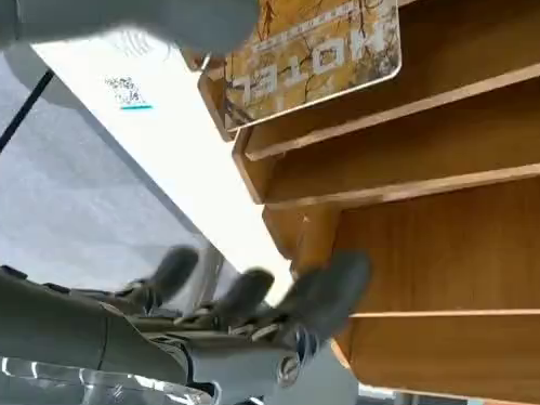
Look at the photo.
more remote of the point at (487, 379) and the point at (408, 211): The point at (408, 211)
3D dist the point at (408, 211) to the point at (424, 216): 0.7 centimeters
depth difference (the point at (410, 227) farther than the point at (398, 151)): 4.0 centimeters
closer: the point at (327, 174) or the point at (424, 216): The point at (327, 174)
